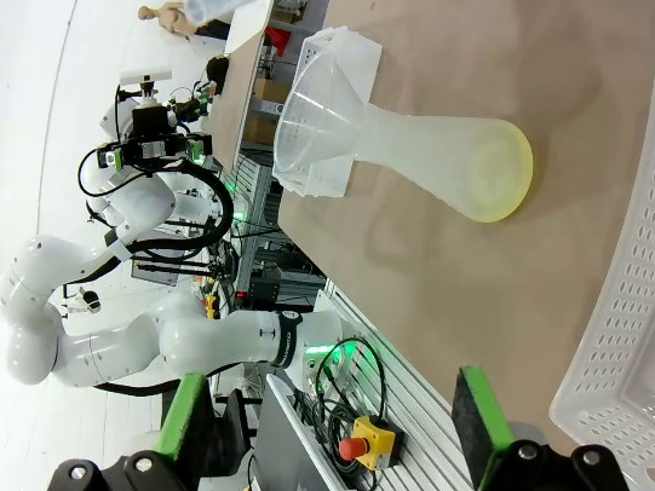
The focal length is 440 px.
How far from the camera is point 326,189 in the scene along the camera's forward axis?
718 millimetres

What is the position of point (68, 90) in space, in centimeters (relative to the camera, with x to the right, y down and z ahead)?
(-268.9, -166.3, 384.7)

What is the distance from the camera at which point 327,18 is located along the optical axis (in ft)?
3.021

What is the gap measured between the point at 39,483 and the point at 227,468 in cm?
138.6

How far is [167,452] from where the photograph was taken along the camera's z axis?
9.6 cm

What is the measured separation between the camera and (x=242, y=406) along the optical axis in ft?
8.343

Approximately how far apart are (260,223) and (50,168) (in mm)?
3405

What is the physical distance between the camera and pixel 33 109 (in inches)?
147.89

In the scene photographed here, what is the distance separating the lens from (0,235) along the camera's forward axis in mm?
3960

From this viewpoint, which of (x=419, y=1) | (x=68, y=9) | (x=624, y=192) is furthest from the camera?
(x=68, y=9)

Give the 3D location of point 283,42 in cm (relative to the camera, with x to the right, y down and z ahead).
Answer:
(-35.4, -170.2, 340.9)

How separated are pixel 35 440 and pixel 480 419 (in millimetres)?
3570

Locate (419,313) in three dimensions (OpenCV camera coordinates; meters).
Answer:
(0.110, 0.081, 0.513)

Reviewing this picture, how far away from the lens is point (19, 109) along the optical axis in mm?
3698

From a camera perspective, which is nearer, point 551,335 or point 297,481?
point 551,335

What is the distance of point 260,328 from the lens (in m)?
0.878

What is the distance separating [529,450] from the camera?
90 millimetres

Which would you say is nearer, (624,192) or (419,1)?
(624,192)

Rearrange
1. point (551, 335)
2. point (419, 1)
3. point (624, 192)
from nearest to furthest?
1. point (624, 192)
2. point (551, 335)
3. point (419, 1)

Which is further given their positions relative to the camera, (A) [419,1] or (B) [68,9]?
(B) [68,9]

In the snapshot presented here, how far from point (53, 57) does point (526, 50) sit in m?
4.828

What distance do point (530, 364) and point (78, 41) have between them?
4.916 meters

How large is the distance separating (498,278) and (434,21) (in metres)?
0.373
